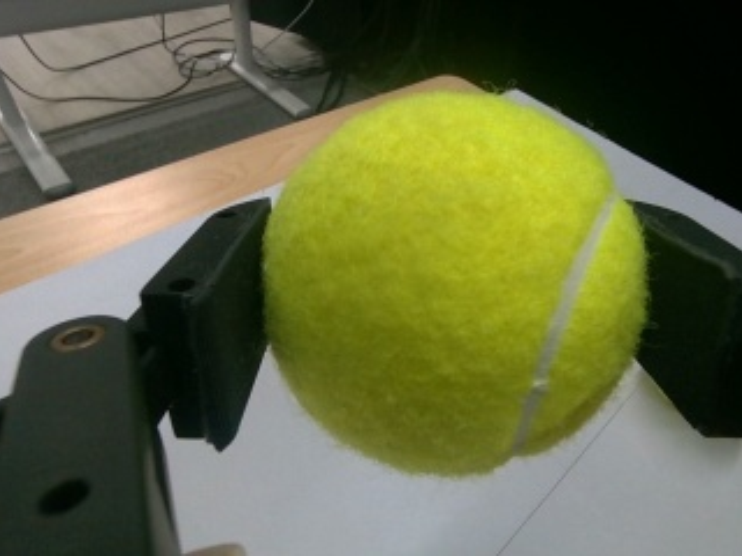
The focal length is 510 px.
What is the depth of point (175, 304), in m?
0.07
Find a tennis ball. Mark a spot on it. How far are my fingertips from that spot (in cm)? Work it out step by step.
Where the fingertips would meet: at (432, 256), depth ~ 10.8 cm
Tennis ball: at (455, 255), depth ~ 7.5 cm
Ahead = object depth - fingertip depth = 7.5 - 10.8 = -3.3 cm
Right of the fingertips ~ 0.2 cm
Down from the fingertips ~ 0.1 cm
Straight-line distance = sqrt(ahead**2 + right**2 + down**2) = sqrt((-3.3)**2 + 0.2**2 + 0.1**2) = 3.3 cm
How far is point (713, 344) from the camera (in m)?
0.08
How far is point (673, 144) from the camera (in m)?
1.13
